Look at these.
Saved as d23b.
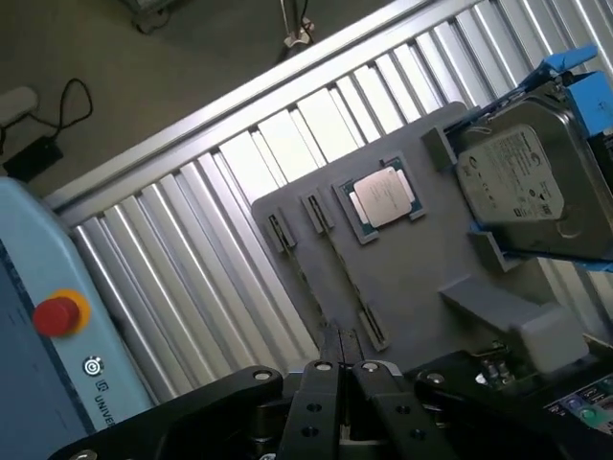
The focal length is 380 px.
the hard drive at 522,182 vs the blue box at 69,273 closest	the hard drive
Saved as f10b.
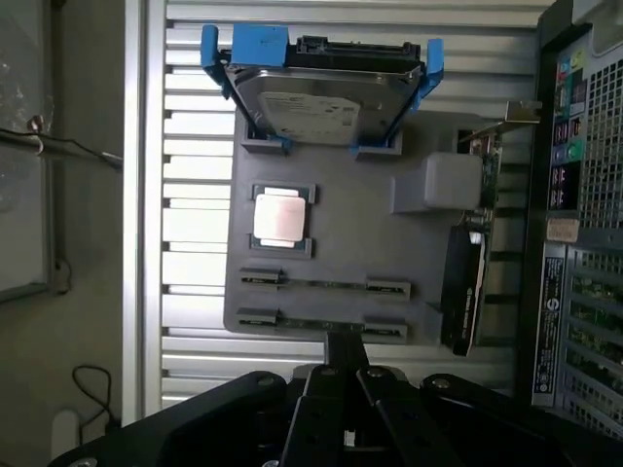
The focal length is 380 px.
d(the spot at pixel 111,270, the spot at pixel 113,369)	32.3 centimeters
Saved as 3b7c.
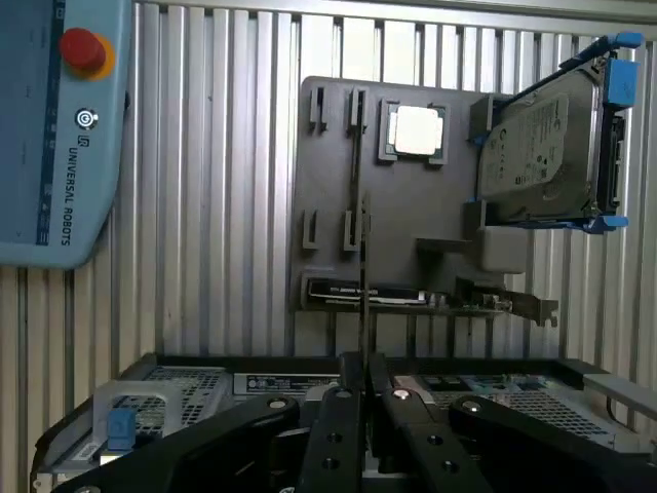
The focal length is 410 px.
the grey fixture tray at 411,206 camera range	38.2 centimeters
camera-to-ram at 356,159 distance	36.9 centimeters
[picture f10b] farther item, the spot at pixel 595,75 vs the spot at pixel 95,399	the spot at pixel 95,399
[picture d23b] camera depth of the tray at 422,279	33.2 centimeters
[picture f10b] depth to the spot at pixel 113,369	123.8 centimeters
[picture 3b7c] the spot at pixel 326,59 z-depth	38.0 centimeters
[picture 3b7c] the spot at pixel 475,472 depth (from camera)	7.2 centimeters
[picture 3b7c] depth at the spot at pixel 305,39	37.8 centimeters
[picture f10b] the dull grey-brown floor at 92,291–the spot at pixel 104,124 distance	53.4 centimeters
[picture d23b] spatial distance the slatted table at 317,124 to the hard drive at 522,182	17.5 centimeters
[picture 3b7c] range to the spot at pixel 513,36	39.8 centimeters
